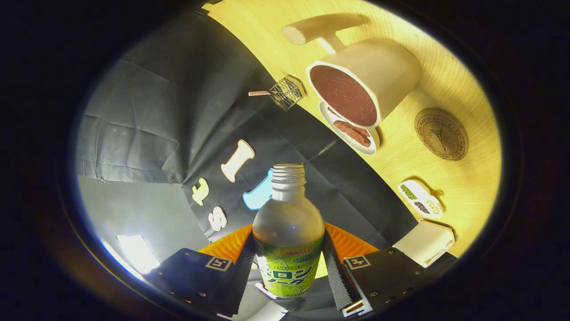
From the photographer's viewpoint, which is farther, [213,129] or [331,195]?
[213,129]

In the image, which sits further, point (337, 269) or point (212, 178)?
point (212, 178)

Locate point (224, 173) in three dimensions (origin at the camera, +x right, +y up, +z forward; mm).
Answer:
(-443, -54, 929)

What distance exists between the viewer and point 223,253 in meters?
0.080

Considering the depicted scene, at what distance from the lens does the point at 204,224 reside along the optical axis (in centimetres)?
102.3

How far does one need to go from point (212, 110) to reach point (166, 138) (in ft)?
1.439

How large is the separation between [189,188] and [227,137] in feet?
2.483

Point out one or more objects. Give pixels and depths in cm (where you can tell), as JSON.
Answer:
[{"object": "small plate", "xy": [351, 132], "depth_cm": 36.6}, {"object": "round coaster", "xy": [441, 134]}, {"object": "cup", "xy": [365, 82], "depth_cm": 6.9}, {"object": "bottle", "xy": [288, 240], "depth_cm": 9.4}, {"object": "wire basket", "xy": [286, 92]}]

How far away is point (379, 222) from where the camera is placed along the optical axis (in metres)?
0.503

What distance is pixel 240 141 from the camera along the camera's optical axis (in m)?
0.892

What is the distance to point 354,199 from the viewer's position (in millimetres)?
565

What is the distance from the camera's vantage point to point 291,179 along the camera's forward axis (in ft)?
0.363

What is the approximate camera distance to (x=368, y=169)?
0.553 meters

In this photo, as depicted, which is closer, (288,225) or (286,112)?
(288,225)

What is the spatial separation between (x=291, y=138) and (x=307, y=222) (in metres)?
0.660

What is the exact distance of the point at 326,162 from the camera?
0.637 meters

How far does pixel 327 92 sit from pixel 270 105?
2.583ft

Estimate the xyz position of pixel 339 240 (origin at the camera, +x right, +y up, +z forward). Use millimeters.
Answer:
(41, -69, 100)
